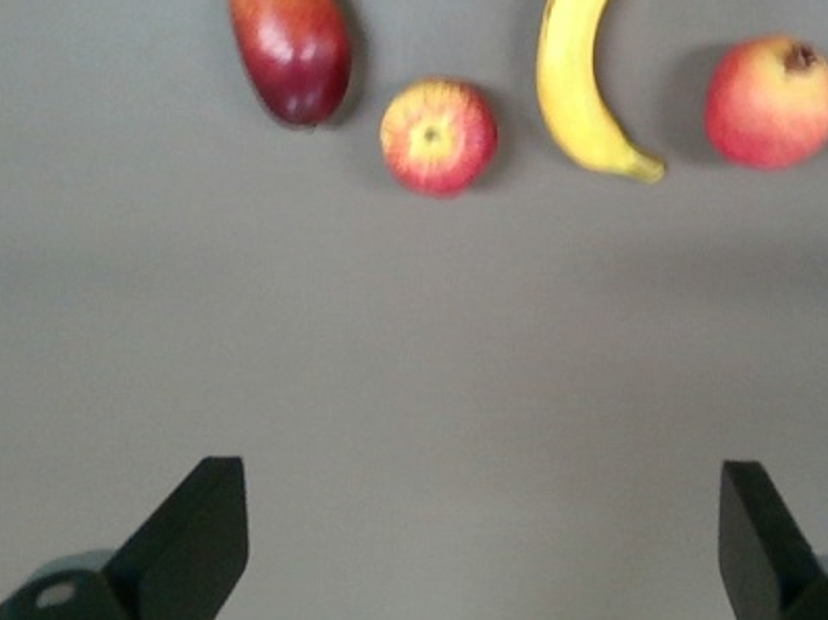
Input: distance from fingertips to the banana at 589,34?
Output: Straight-line range from the fingertips to the banana at 589,34: 367 mm.
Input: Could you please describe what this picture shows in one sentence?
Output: Several pieces of fruit, including a banana, lie in a row on a plain grey surface, with the dark fingers of an open gripper visible at the bottom corners.
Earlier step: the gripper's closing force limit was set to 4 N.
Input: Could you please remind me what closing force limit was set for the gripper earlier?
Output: 4 N
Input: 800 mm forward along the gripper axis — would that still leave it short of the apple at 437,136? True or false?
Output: False
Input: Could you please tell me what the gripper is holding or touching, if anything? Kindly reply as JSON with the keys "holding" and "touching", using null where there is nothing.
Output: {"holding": null, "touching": null}
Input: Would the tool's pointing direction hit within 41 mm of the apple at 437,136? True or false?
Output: False
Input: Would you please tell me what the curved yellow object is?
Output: It is a banana.
